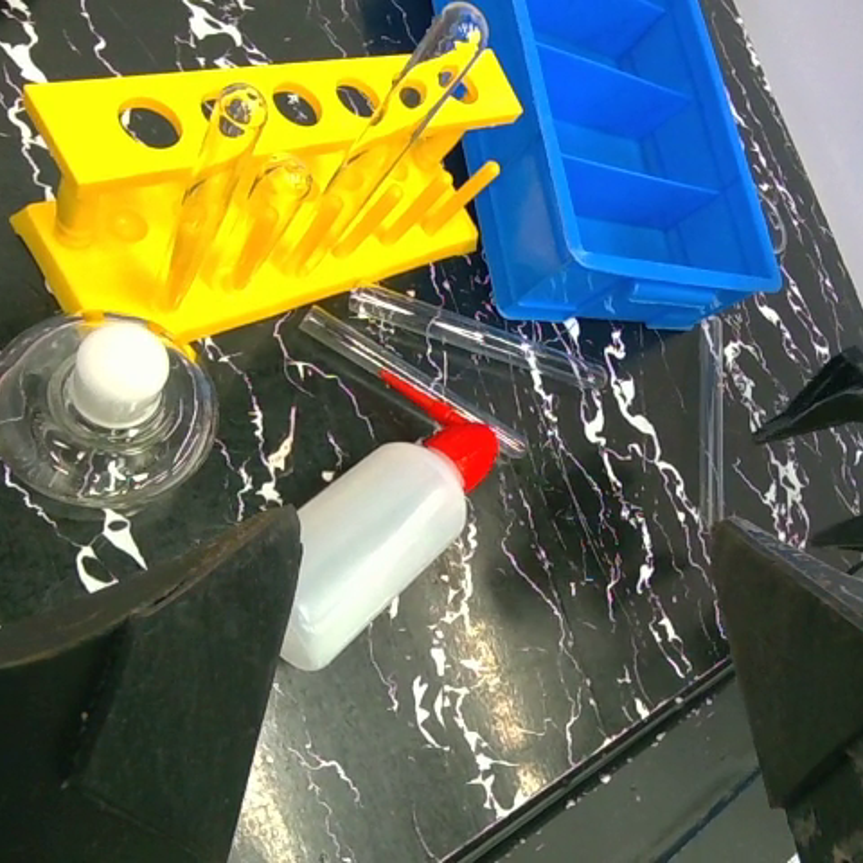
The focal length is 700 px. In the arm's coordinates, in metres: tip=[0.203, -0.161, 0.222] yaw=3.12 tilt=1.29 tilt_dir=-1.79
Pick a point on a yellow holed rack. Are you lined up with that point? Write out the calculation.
Yellow holed rack: at (101, 238)
Spot straight below the gripper: (244, 616)
Offset right in the picture ≈ -0.089 m
Offset up in the picture ≈ 0.158 m
Picture right, in the arm's axes = (cos(yaw), sin(yaw)) = (cos(3.12), sin(3.12)) = (-1.000, 0.022)
Picture up, in the arm's axes = (-sin(yaw), cos(yaw)) = (-0.022, -1.000)
Move = offset right × picture right + offset up × picture up = -0.089 × (-1.000, 0.022) + 0.158 × (-0.022, -1.000) = (0.086, -0.160) m
Goal = tip + move = (0.203, -0.161) + (0.086, -0.160) = (0.289, -0.321) m
Length of the move = √(0.086² + (-0.160)²) = 0.182 m
Lined up (within 0.02 m)? 0.182 ≥ 0.02, so no
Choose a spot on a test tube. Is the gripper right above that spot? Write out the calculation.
Test tube: at (376, 304)
Spot straight below the gripper: (244, 616)
Offset right in the picture ≈ 0.047 m
Offset up in the picture ≈ 0.176 m
Picture right, in the arm's axes = (cos(yaw), sin(yaw)) = (cos(3.12), sin(3.12)) = (-1.000, 0.022)
Picture up, in the arm's axes = (-sin(yaw), cos(yaw)) = (-0.022, -1.000)
Move = offset right × picture right + offset up × picture up = 0.047 × (-1.000, 0.022) + 0.176 × (-0.022, -1.000) = (-0.051, -0.175) m
Goal = tip + move = (0.203, -0.161) + (-0.051, -0.175) = (0.152, -0.336) m
Length of the move = √((-0.051)² + (-0.175)²) = 0.182 m
Lined up (within 0.02 m)? 0.182 ≥ 0.02, so no
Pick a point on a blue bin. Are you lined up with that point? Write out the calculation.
Blue bin: at (619, 214)
Spot straight below the gripper: (244, 616)
Offset right in the picture ≈ 0.224 m
Offset up in the picture ≈ 0.307 m
Picture right, in the arm's axes = (cos(yaw), sin(yaw)) = (cos(3.12), sin(3.12)) = (-1.000, 0.022)
Picture up, in the arm's axes = (-sin(yaw), cos(yaw)) = (-0.022, -1.000)
Move = offset right × picture right + offset up × picture up = 0.224 × (-1.000, 0.022) + 0.307 × (-0.022, -1.000) = (-0.231, -0.302) m
Goal = tip + move = (0.203, -0.161) + (-0.231, -0.302) = (-0.028, -0.463) m
Length of the move = √((-0.231)² + (-0.302)²) = 0.380 m
Lined up (within 0.02 m)? 0.380 ≥ 0.02, so no
